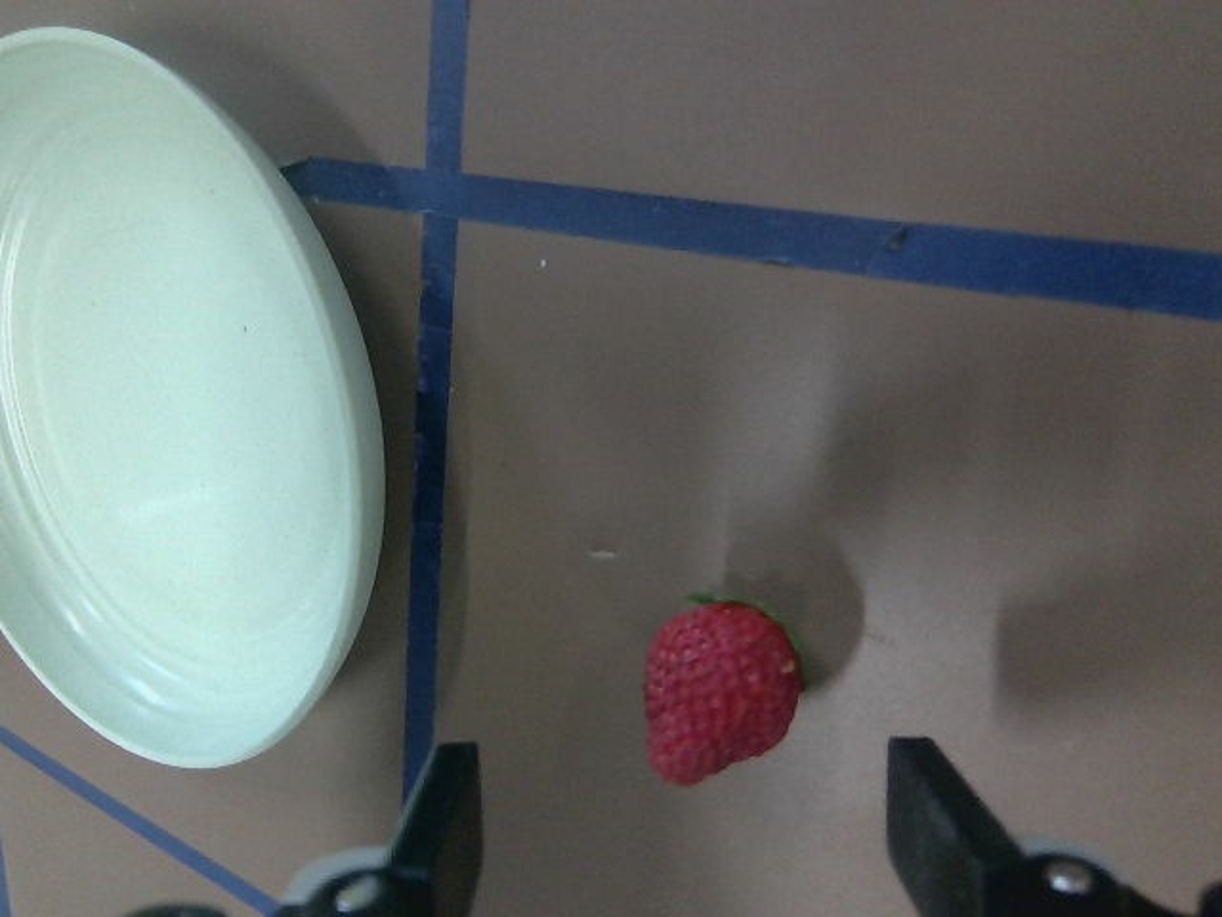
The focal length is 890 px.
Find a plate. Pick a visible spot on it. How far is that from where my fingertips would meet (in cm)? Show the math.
Where the fingertips would meet: pixel (681, 780), depth ≈ 16.0 cm
Plate: pixel (193, 428), depth ≈ 25.0 cm
Forward = object depth − fingertip depth = 25.0 − 16.0 = 9.0 cm
Right of the fingertips ≈ -13.1 cm
Down from the fingertips ≈ -6.7 cm
Total distance = √(forward² + right² + down²) = √(9.0² + (-13.1)² + (-6.7)²) = 17.2 cm
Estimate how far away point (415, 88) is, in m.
0.197
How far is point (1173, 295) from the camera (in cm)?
13.8
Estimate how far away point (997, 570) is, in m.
0.160
